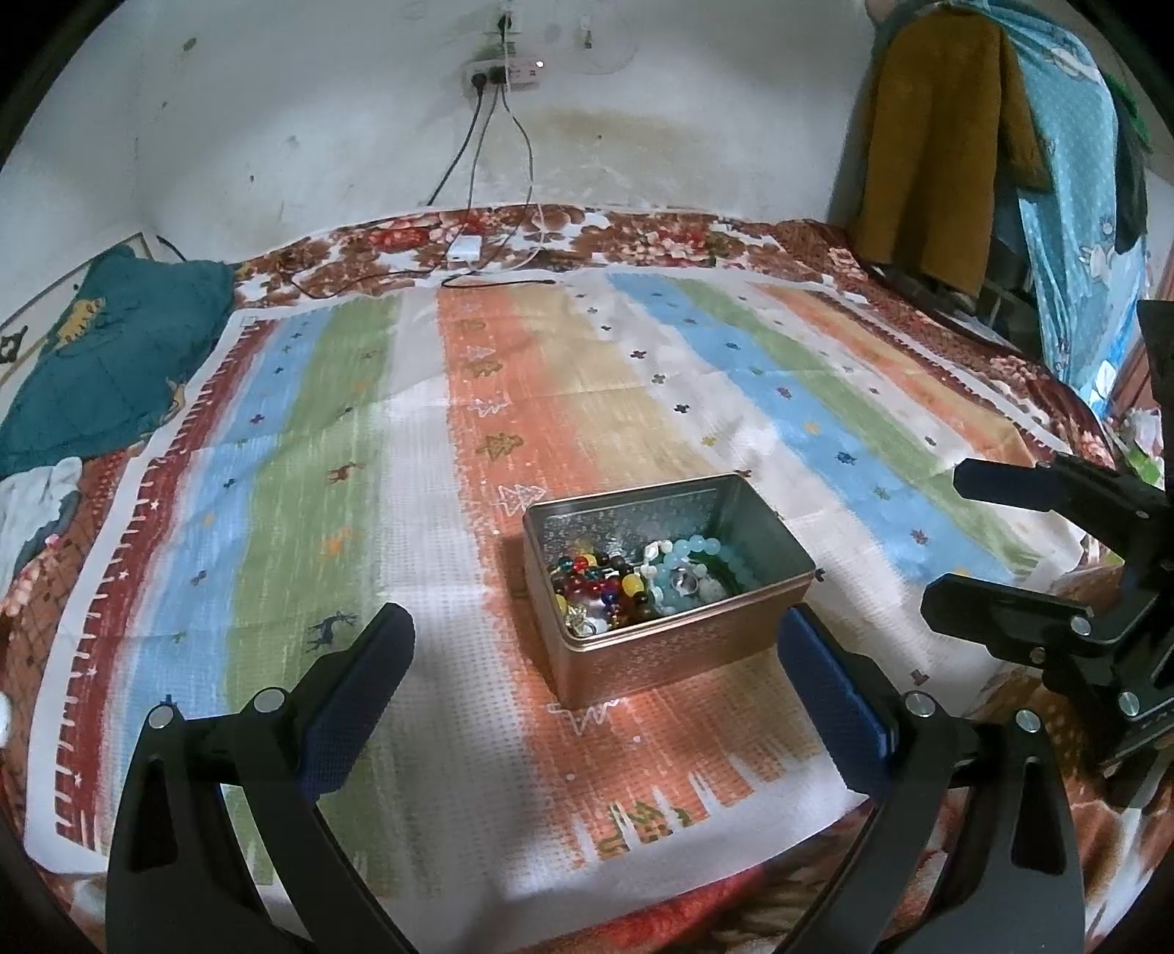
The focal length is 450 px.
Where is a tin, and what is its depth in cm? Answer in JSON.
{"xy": [661, 646], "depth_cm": 20.2}
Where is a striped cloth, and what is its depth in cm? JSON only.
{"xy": [309, 514], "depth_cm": 30.3}
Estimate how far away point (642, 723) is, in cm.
21.3
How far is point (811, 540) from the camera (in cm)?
32.1
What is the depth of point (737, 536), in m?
0.29
